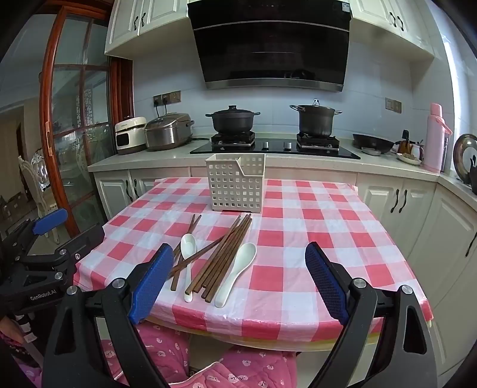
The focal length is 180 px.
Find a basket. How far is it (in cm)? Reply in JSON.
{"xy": [235, 175], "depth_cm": 45.9}
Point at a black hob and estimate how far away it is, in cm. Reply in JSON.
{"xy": [323, 151], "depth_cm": 79.5}
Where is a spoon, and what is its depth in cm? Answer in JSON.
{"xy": [246, 253], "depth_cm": 33.5}
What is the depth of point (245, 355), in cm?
30.4
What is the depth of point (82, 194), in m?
1.017
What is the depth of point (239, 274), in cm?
29.0
